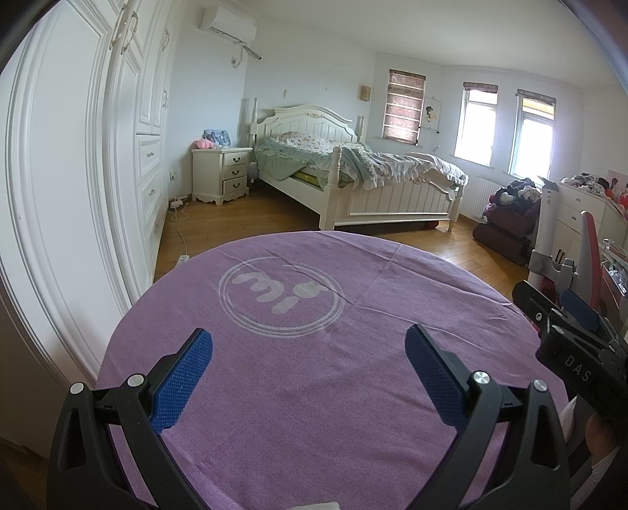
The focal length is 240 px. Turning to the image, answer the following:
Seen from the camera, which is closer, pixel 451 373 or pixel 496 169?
pixel 451 373

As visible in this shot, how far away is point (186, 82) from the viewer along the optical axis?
5.804 ft

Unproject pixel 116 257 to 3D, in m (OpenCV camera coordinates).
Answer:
(-0.531, -0.017, 0.513)

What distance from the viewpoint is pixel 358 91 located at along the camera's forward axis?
3.305m

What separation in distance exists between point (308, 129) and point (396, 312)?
3.575 m

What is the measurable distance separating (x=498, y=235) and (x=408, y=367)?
2.850 metres

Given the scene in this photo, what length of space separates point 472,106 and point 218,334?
14.644 feet

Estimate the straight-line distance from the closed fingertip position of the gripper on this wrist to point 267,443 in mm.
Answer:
99

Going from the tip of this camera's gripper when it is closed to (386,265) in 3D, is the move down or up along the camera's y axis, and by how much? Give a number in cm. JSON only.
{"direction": "up", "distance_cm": 3.1}

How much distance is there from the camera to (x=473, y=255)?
2012 millimetres

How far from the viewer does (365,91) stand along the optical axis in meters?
3.346

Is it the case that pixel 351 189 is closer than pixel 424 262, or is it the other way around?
pixel 424 262

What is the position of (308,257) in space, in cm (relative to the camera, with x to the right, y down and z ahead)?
(-0.2, -0.9, 38.3)

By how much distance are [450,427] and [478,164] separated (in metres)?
3.912

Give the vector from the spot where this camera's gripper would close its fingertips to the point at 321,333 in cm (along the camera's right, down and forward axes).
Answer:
(1.3, 3.8, 11.7)

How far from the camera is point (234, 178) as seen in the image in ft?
8.181

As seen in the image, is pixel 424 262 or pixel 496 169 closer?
pixel 424 262

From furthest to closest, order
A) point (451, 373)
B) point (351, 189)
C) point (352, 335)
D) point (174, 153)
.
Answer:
1. point (174, 153)
2. point (351, 189)
3. point (352, 335)
4. point (451, 373)

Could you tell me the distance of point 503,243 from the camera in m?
2.086

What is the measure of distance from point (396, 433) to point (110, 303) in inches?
25.00

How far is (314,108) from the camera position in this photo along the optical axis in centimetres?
311.0

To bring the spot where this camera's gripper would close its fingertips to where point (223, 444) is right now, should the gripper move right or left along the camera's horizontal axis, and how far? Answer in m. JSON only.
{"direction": "left", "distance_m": 0.061}

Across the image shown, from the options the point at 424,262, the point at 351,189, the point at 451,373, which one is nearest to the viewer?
the point at 451,373

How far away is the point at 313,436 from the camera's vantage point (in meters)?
0.147

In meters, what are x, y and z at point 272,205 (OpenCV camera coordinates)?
(-0.394, -0.613, 2.505)

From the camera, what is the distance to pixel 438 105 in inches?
121.53

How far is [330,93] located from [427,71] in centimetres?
189.5
